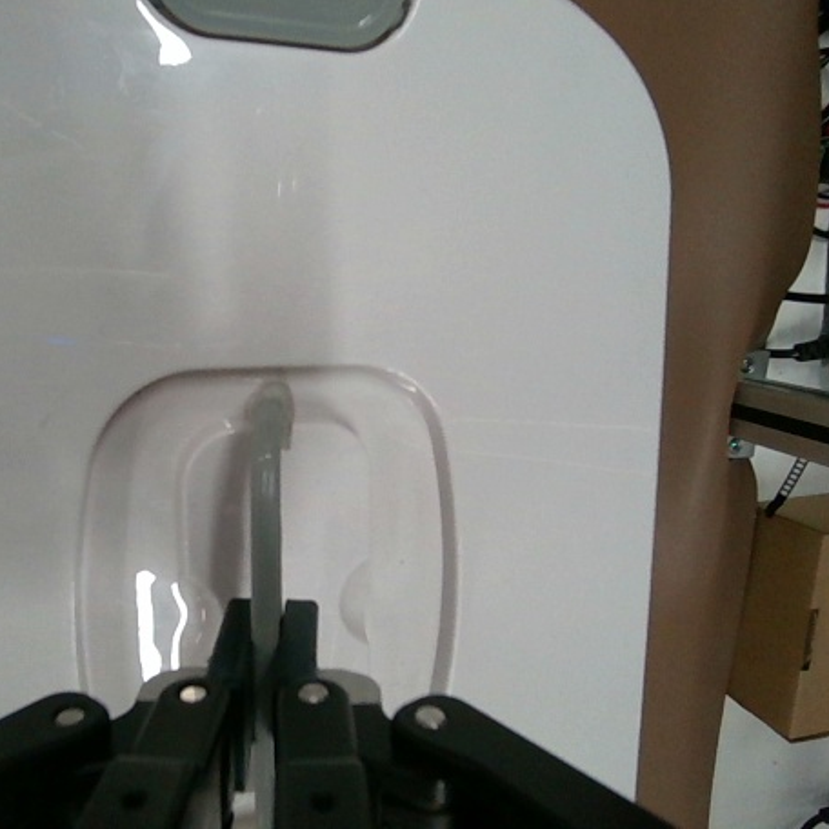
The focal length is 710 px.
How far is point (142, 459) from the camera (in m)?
0.166
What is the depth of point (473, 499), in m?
0.185
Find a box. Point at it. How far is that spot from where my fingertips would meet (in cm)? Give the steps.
Where the fingertips would meet: at (270, 666), depth ~ 16.4 cm
Box: at (811, 664), depth ~ 50.7 cm
Ahead = object depth - fingertip depth = 50.7 - 16.4 = 34.3 cm
Right of the fingertips ~ 37.1 cm
Down from the fingertips ~ 12.9 cm
Total distance = sqrt(ahead**2 + right**2 + down**2) = sqrt(34.3**2 + 37.1**2 + 12.9**2) = 52.1 cm
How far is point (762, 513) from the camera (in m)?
0.526
